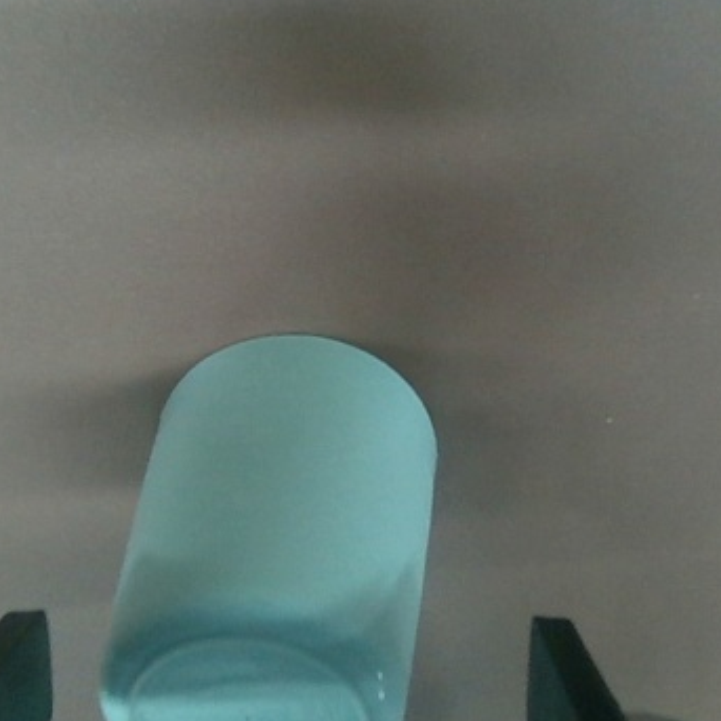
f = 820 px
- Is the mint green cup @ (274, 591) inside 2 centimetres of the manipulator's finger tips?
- no
